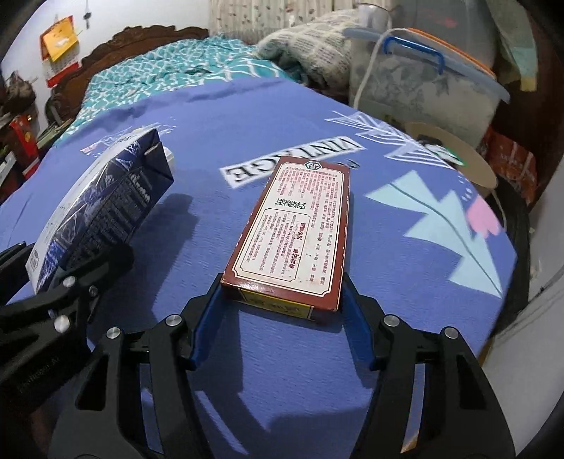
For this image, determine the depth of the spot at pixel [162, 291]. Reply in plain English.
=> The spot at pixel [162, 291] has a depth from the camera of 11.8cm.
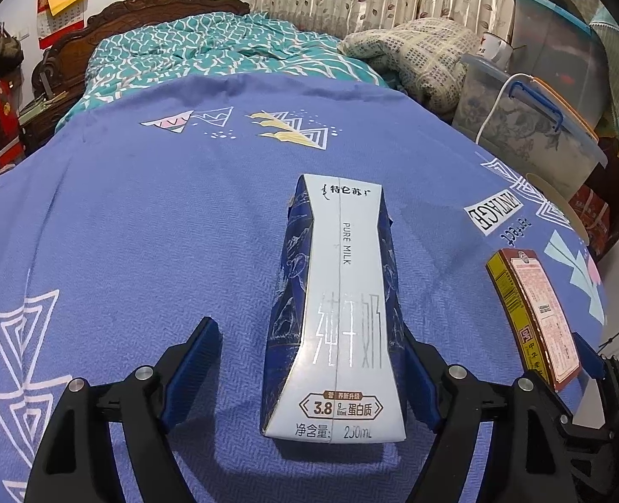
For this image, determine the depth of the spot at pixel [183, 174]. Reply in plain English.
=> The spot at pixel [183, 174] has a depth from the camera of 20.8cm.
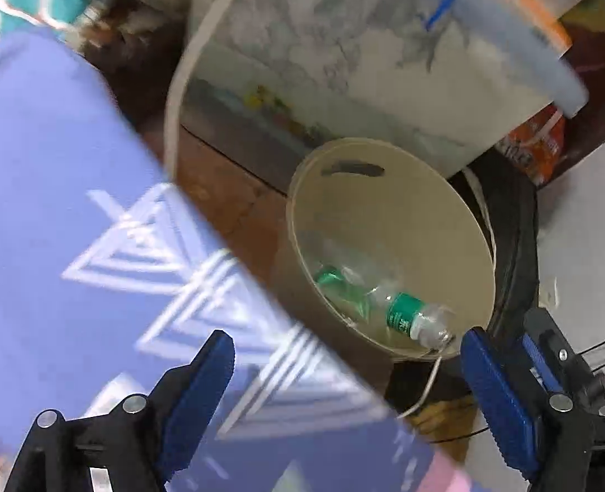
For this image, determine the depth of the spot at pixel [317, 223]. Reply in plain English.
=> The spot at pixel [317, 223] has a depth from the camera of 37.9cm.
